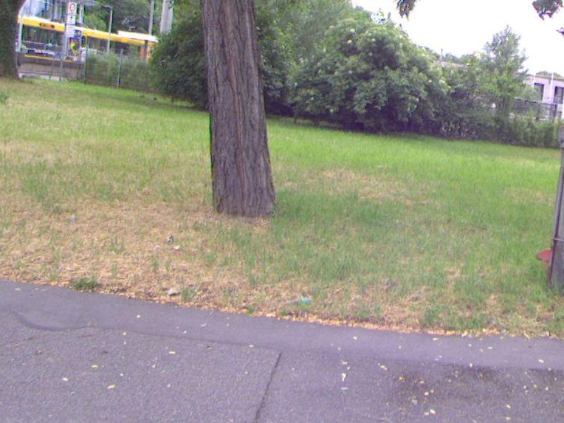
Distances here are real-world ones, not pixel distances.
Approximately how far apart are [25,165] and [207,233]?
349cm

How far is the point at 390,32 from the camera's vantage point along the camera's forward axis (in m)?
23.3

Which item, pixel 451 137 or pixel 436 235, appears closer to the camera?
pixel 436 235

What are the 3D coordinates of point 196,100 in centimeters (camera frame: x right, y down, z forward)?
(-317, -413, 2900)

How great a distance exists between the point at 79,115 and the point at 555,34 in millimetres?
19001

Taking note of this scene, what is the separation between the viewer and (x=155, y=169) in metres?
9.94

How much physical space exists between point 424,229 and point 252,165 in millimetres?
1890

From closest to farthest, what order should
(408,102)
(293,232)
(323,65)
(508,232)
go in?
1. (293,232)
2. (508,232)
3. (408,102)
4. (323,65)

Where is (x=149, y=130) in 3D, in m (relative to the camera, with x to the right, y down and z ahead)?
(-2.59, -1.60, 15.47)

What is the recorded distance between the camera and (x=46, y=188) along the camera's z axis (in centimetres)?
789

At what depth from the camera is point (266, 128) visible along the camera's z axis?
7.31 m

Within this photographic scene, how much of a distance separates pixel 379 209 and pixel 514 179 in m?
6.32

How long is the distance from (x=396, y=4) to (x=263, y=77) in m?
4.96

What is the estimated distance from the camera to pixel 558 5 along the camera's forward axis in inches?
969

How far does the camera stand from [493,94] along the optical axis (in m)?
28.9

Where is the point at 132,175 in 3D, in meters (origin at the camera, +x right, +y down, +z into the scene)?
(-1.75, -0.44, 9.32)

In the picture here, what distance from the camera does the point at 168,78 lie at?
2689 centimetres

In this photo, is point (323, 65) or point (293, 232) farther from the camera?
point (323, 65)

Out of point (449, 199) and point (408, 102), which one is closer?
point (449, 199)

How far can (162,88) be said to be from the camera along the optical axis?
2858 centimetres

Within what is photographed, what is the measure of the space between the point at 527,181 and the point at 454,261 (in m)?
7.66

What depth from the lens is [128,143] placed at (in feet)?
39.8

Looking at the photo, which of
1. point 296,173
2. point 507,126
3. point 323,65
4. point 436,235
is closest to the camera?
point 436,235
